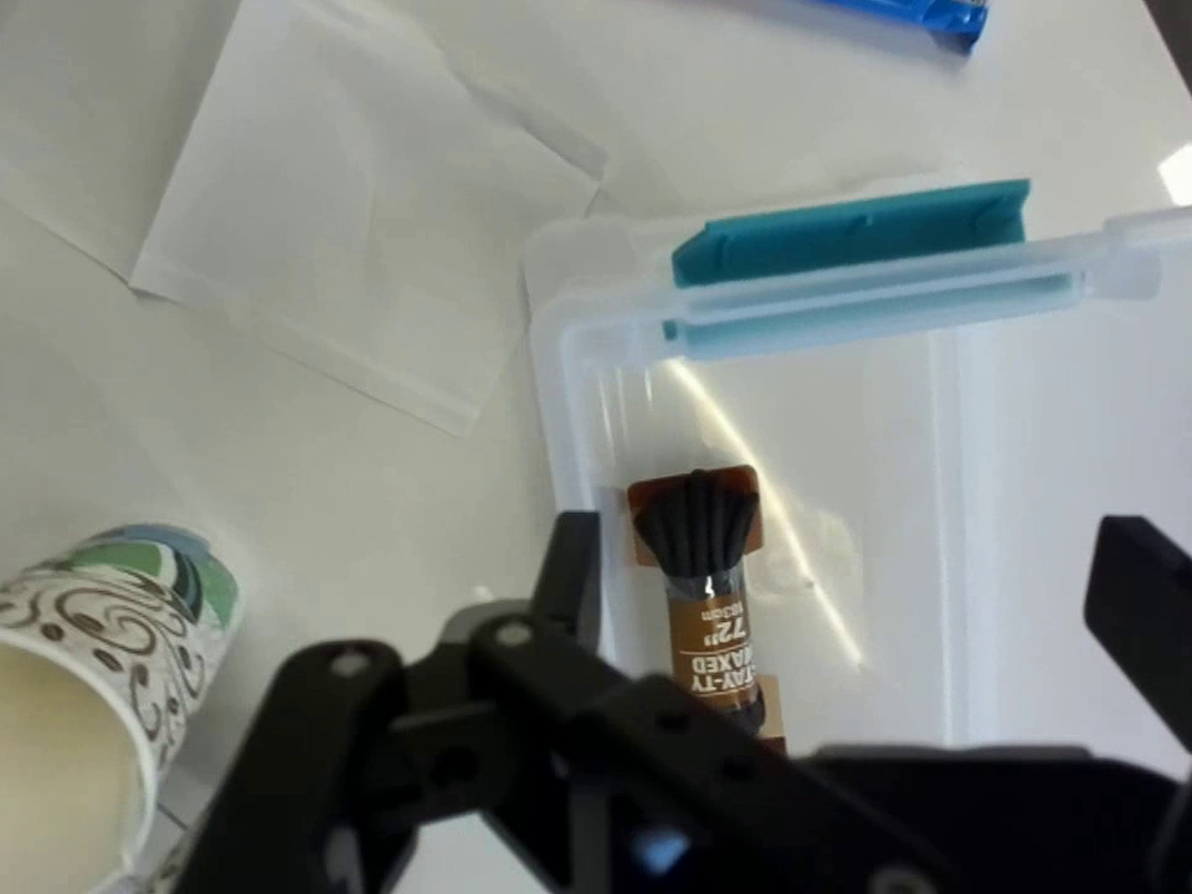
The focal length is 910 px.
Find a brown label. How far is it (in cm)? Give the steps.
Location: (710, 631)
Opposite edges: (673, 657), (750, 649)
Apparent size = √((750 − 673)² + (657 − 649)²) = 77 px
True size ≈ 2.7 cm
Depth = focal length × true size ÷ apparent size = 910 × 2.7 ÷ 77 = 31.9 cm
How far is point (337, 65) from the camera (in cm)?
29.7
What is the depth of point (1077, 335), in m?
0.34
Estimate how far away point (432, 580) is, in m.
0.35
